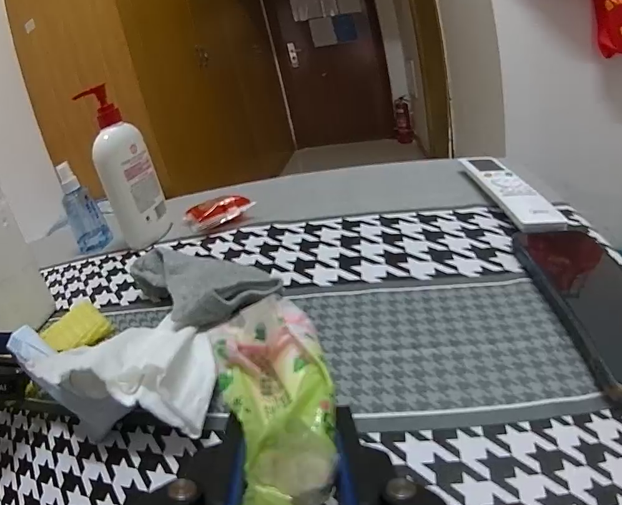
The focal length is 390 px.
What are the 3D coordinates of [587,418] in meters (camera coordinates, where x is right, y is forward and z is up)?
(0.138, 0.138, -0.073)

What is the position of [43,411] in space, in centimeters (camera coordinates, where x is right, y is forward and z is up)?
(-19.1, 20.5, -10.5)

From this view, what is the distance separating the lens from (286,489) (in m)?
0.090

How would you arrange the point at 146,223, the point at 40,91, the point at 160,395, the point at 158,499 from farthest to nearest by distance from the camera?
the point at 40,91 > the point at 146,223 > the point at 160,395 > the point at 158,499

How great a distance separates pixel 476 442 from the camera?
14.5 cm

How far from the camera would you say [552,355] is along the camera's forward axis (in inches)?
7.01

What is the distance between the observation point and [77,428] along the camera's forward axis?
188 mm

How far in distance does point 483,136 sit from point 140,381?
154.8 cm

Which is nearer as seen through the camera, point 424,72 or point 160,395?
point 160,395

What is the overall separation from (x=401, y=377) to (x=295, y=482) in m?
0.111

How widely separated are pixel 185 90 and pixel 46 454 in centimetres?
180.5

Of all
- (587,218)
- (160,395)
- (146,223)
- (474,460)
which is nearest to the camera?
(474,460)

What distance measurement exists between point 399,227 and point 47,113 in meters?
1.734

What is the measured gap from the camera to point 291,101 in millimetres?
3689

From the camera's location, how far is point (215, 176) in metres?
1.953

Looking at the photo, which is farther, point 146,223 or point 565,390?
point 146,223

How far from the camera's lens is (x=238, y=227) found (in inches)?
15.89

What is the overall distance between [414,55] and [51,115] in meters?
2.486

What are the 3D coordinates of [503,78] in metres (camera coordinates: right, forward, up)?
(0.614, 1.036, 0.584)

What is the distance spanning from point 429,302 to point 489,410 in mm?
91

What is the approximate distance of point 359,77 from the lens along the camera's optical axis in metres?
3.498

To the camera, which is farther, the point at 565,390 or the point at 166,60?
the point at 166,60

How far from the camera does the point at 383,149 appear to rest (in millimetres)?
3449
